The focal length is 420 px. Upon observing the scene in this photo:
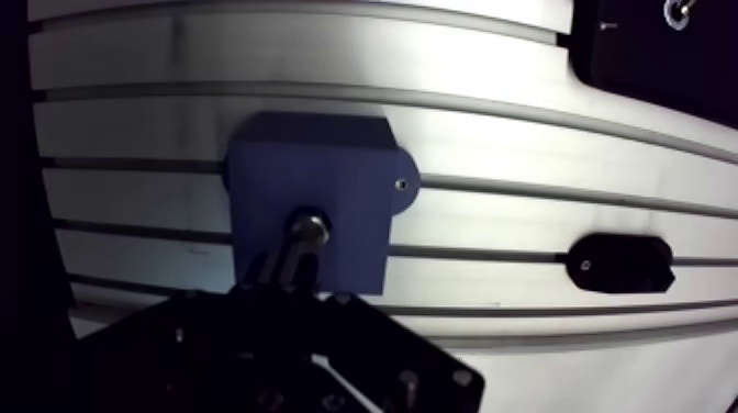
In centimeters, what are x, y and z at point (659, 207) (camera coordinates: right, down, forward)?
(23.3, -0.9, 27.3)

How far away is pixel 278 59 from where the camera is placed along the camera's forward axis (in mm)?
223

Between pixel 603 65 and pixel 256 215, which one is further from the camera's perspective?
pixel 603 65

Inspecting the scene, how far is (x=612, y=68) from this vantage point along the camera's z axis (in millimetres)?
221

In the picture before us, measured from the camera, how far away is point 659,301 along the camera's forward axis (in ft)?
1.011

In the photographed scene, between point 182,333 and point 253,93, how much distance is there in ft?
0.542

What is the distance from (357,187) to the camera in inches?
7.21

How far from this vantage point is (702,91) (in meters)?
0.226

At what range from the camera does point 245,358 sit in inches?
3.89

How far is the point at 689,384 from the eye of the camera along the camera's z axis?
350 millimetres

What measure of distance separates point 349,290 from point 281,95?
120 millimetres

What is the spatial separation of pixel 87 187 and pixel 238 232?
0.507 ft

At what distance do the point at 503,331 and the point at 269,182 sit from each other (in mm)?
225

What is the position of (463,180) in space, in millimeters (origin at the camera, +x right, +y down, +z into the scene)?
(63, -24, 264)

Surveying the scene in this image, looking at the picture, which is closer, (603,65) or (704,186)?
(603,65)

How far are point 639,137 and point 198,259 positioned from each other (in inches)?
12.85

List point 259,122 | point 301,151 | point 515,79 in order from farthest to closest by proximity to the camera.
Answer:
point 515,79 > point 259,122 > point 301,151

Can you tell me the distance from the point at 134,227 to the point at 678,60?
1.330ft

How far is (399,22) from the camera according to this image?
0.216m

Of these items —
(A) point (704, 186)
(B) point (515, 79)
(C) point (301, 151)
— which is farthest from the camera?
(A) point (704, 186)

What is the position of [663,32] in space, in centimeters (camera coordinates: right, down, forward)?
(20.1, -12.4, 20.9)

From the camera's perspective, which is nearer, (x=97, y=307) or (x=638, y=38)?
(x=638, y=38)

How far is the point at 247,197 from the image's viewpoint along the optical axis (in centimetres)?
18.4
